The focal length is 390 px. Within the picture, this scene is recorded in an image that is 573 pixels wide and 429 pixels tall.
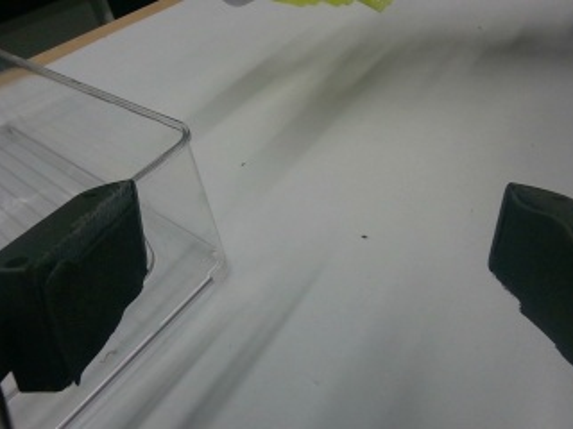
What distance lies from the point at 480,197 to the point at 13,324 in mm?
211

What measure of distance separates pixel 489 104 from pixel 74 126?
0.269 meters

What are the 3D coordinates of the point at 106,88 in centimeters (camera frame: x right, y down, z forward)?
(-16.2, -11.4, 35.1)

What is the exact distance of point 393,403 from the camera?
0.141 metres

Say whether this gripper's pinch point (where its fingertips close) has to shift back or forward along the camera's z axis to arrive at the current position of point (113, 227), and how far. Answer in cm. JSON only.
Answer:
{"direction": "back", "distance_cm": 2.9}

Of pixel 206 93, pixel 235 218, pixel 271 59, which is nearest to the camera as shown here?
pixel 235 218

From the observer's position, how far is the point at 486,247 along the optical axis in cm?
18.6

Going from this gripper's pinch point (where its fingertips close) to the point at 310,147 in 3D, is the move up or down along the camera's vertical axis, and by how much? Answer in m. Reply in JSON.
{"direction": "up", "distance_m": 0.047}

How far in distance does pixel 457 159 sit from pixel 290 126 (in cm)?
11.4

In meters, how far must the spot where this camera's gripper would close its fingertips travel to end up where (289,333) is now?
0.074

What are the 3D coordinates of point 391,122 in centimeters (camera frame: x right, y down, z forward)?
(7.3, -6.4, 26.8)

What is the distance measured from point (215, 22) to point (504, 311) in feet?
1.390

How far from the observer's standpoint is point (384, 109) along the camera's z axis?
28.1cm

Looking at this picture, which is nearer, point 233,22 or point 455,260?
point 455,260

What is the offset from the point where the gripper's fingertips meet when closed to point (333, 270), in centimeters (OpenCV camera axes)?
(1.1, 2.5, 7.5)

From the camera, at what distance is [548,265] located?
75 mm

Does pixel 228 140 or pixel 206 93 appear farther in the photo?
pixel 206 93

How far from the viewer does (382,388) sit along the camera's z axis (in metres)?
0.146

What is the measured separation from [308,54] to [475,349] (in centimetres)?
29.6

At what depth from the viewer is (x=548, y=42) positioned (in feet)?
1.094

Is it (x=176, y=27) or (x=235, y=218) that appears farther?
(x=176, y=27)

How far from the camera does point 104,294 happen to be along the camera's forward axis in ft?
0.259

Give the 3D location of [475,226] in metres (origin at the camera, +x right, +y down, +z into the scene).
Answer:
(0.096, 0.006, 0.196)

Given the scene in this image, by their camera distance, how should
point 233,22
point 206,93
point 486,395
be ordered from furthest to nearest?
point 233,22 > point 206,93 > point 486,395

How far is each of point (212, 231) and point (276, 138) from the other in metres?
0.114

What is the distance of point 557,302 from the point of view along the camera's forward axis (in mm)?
74

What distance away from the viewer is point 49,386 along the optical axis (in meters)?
0.068
